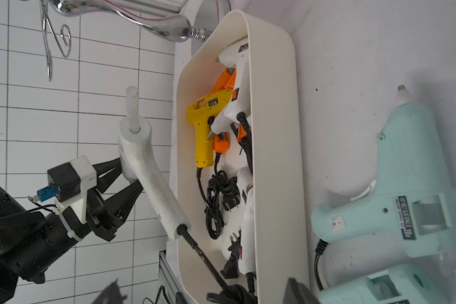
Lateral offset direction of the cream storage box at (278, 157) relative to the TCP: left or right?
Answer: Right
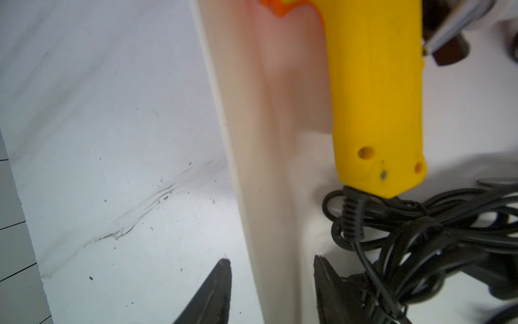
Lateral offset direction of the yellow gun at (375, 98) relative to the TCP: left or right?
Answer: Right
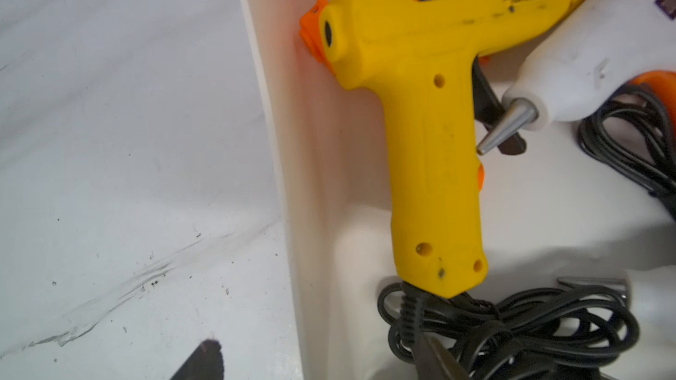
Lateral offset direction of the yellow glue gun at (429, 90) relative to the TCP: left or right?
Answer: Right
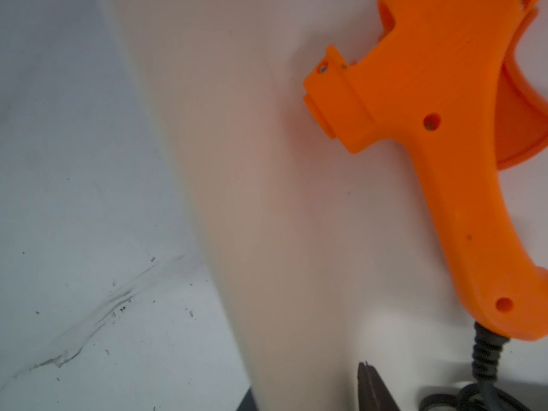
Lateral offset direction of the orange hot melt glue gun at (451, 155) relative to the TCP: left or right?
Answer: Right
